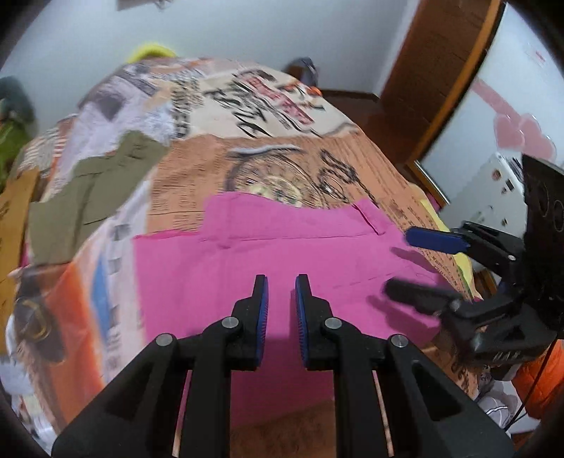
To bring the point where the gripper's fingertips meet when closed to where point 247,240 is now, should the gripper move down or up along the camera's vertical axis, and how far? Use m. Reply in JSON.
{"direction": "up", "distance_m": 0.024}

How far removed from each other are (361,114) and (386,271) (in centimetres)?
189.7

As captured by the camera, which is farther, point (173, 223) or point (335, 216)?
point (335, 216)

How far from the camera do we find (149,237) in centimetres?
17.0

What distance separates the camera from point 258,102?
0.410 metres

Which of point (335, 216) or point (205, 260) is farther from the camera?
point (335, 216)

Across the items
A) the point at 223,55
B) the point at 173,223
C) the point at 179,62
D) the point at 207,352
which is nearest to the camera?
the point at 207,352

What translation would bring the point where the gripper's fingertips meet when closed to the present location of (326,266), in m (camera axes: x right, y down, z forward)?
(0.035, -0.002, 0.039)

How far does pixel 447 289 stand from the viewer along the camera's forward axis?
95 millimetres

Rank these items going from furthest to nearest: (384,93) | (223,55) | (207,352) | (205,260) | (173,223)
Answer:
(384,93)
(223,55)
(173,223)
(205,260)
(207,352)

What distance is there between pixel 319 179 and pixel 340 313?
21.5 centimetres

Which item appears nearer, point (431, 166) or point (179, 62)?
point (179, 62)

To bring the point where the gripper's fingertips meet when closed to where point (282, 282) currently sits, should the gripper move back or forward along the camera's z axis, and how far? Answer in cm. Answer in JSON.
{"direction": "forward", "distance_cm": 2.1}

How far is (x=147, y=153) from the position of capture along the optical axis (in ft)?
0.985

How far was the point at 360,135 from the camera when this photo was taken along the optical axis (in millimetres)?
397

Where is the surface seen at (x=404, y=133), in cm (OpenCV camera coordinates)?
(112.0, -85.9, 164.0)

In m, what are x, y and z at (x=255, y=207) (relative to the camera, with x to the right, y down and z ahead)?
(-0.025, -0.017, 0.194)

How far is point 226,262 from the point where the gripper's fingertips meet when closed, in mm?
49

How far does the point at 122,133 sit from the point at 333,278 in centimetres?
49.6

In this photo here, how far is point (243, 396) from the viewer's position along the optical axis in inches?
3.84

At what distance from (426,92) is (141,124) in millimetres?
2093

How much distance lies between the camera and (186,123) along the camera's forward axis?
0.288 m

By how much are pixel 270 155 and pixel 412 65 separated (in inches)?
82.69

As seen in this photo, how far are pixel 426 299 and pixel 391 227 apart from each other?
13.9 cm

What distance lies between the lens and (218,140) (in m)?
0.292

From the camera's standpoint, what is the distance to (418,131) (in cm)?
158.1

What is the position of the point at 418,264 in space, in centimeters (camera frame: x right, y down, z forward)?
(13.5, 3.7, 18.3)
